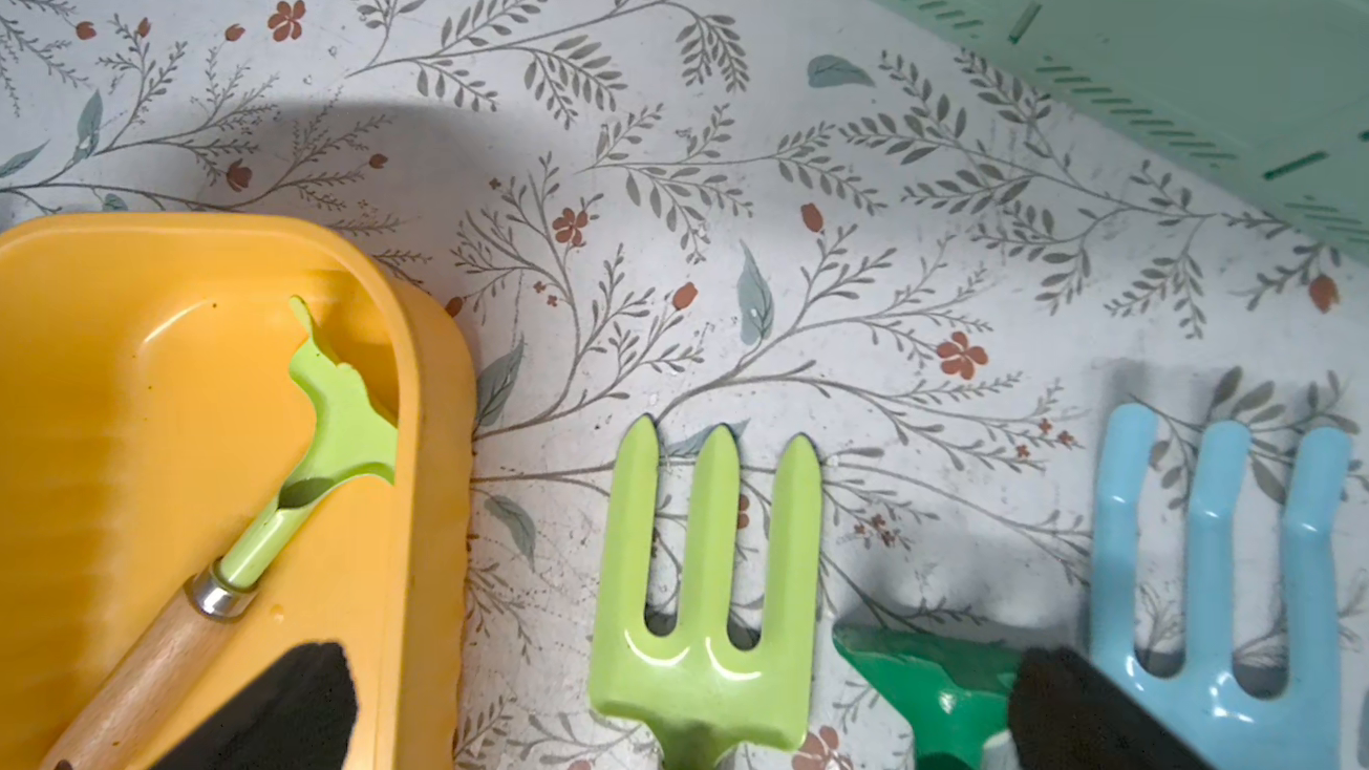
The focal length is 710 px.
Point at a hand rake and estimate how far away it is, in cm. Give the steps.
Position in the image: (715, 693)
Edges: (591, 666), (809, 684)
Size in pixels = √((809 − 591)² + (684 − 666)²) = 219 px
Real size ≈ 7.1 cm
Distance = focal length × real size ÷ size in pixels = 710 × 7.1 ÷ 219 = 23.0 cm
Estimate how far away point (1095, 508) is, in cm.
22.0
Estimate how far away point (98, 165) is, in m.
0.291
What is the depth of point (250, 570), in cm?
24.4
